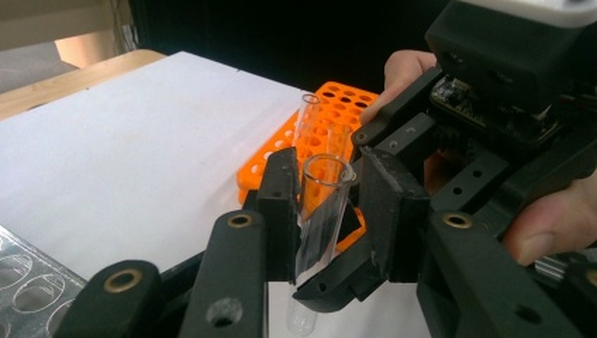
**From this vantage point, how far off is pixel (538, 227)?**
From the viewpoint of this photo, pixel (538, 227) is 10.3cm away.

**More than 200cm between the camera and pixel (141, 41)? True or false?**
false

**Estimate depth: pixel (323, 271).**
Seen from the camera, pixel (323, 271) lies at a depth of 11.0cm.

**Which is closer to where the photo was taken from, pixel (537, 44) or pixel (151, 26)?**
Depth-wise, of pixel (537, 44) and pixel (151, 26), the nearer is pixel (537, 44).

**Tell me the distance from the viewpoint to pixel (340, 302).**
In camera coordinates, pixel (340, 302) has a depth of 11.1cm.

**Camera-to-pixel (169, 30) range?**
Looking through the camera, pixel (169, 30) is about 129.6cm away.

